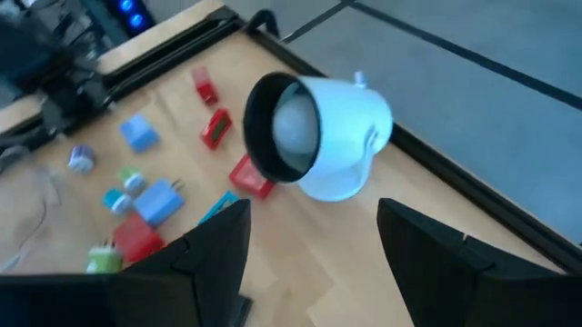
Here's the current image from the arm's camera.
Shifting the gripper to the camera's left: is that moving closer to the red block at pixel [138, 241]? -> yes
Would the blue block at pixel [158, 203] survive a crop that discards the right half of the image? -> yes
